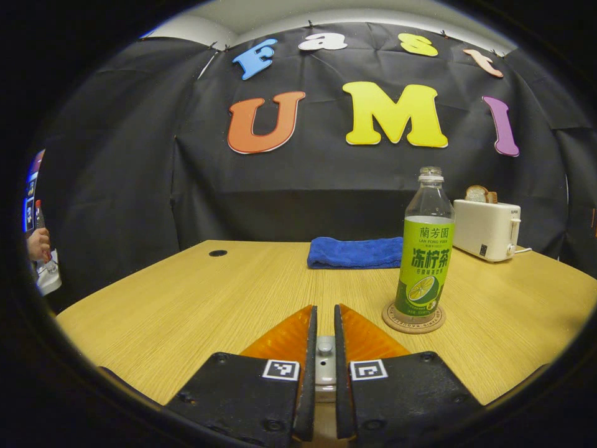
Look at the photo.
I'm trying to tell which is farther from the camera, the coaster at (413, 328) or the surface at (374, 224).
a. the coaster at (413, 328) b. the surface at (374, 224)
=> b.
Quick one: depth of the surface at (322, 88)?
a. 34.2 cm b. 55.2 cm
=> b.
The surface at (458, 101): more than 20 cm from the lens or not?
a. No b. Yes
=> b.
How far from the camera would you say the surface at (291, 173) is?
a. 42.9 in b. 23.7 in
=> b.
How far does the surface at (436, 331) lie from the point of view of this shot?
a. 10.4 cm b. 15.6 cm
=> b.
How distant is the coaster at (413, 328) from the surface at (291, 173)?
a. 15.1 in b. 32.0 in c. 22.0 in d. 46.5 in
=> c.
